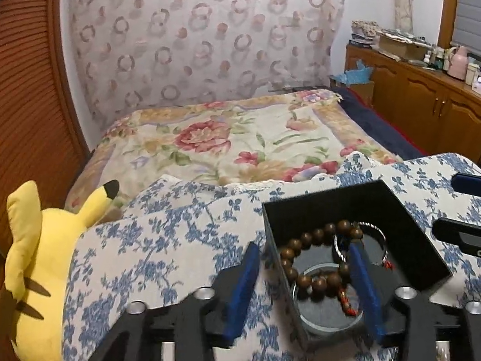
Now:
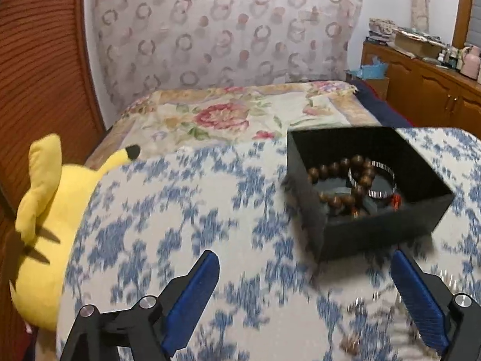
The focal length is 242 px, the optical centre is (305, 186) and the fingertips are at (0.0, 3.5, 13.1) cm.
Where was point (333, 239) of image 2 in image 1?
[315, 338]
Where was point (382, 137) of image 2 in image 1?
[370, 193]
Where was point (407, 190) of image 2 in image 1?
[399, 255]
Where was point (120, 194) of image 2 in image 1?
[98, 266]
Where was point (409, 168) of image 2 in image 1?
[402, 230]
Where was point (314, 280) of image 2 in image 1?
out of view
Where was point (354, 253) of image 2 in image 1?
[341, 339]
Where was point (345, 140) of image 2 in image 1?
[328, 202]
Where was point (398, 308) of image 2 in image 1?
out of view
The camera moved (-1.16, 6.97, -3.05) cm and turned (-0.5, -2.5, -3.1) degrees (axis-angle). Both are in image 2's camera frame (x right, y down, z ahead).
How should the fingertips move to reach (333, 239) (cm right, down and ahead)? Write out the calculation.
Match in image 1: (315, 338)
Lens distortion: too large to triangulate
Depth ≈ 17.3 cm
Right of the camera = (x − centre x) × depth / focal length = (333 − 305) × 17.3 / 242 = 2.0 cm
Down from the camera = (y − centre y) × depth / focal length = (239 − 186) × 17.3 / 242 = 3.8 cm
Offset = (right, down, depth) − fingertips = (2.0, 3.8, 17.3) − (0.0, 3.5, 13.1) = (2.0, 0.3, 4.2) cm
Between the fingers? no
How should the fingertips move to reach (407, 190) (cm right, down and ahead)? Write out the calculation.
Match in image 1: (399, 255)
Lens distortion: too large to triangulate
Depth ≈ 25.7 cm
Right of the camera ≈ 11.6 cm
Down from the camera ≈ 0.4 cm
Offset = (right, down, depth) − fingertips = (11.6, 0.4, 25.7) − (0.0, 3.5, 13.1) = (11.6, -3.1, 12.6) cm
Between the fingers? no
